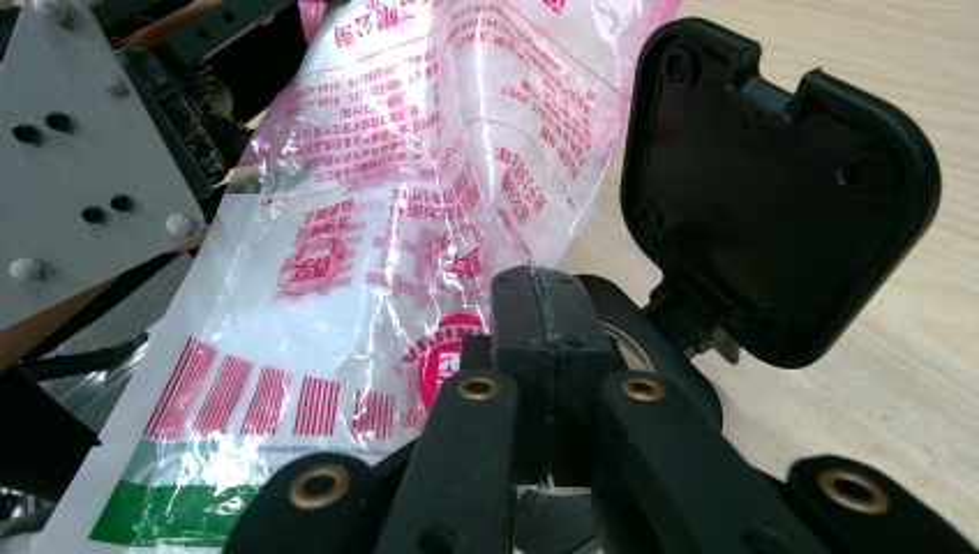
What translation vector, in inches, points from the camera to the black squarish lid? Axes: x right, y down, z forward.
(2.4, -0.8, 4.3)
